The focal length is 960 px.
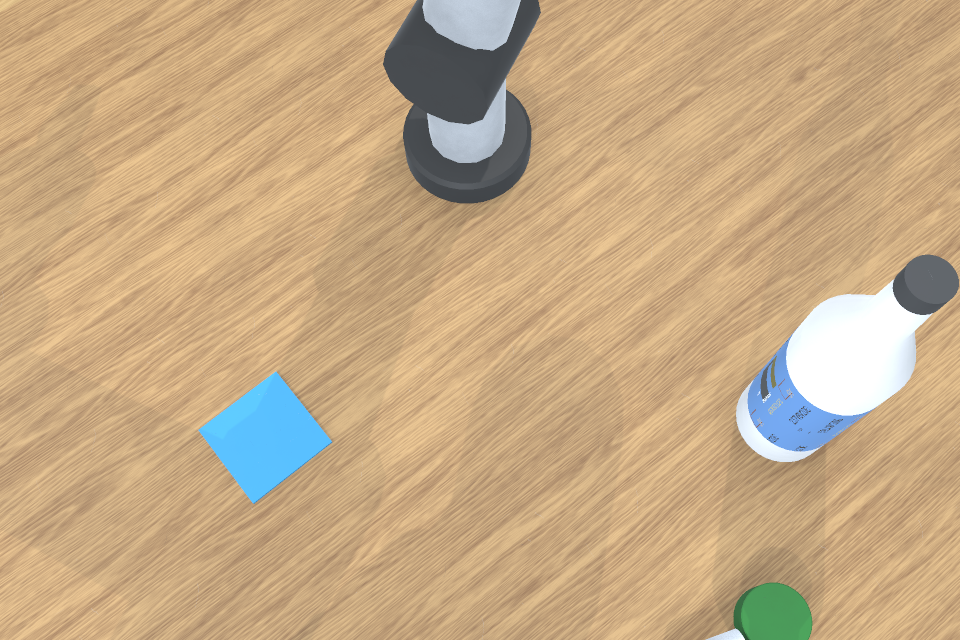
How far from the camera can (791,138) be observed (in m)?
0.915

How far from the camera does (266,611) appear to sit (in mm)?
768

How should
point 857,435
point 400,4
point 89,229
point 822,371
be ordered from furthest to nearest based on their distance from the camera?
point 400,4
point 89,229
point 857,435
point 822,371

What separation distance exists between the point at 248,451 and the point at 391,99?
0.365 metres

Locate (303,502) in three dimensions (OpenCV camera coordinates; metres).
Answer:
(-0.147, 0.152, 0.799)

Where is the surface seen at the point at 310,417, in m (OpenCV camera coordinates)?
(-0.145, 0.083, 0.822)

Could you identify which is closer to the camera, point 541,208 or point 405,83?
point 405,83

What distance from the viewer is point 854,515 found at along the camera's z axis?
2.589 ft

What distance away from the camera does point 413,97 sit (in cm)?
77.2

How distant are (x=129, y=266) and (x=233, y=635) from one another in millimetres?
343

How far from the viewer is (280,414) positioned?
823mm

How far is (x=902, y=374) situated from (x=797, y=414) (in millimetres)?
93

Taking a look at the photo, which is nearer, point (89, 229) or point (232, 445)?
point (232, 445)

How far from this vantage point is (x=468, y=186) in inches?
34.02

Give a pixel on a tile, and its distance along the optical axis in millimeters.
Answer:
(265, 437), 816 millimeters

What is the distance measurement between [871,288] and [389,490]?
1.515 ft

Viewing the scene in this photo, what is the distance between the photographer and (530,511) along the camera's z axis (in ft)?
2.604

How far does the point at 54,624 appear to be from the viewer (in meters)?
0.767
